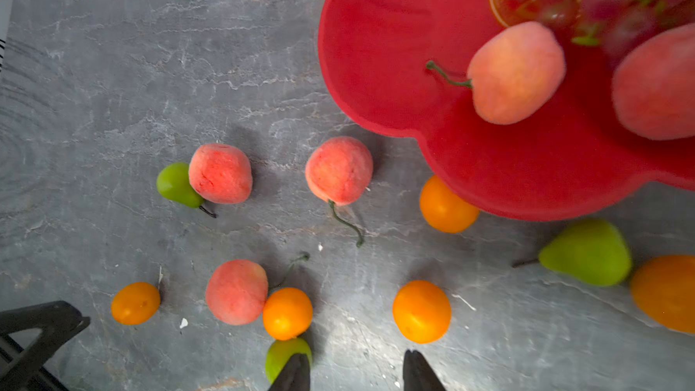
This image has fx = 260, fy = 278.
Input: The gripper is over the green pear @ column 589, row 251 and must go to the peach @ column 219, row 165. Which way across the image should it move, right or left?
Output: left
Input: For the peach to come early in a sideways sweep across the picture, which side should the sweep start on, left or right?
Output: left
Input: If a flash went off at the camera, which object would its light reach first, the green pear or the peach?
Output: the green pear
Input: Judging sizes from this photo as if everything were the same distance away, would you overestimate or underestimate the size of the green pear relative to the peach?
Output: overestimate
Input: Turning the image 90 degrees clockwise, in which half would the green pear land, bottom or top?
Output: bottom
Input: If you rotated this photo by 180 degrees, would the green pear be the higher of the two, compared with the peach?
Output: yes
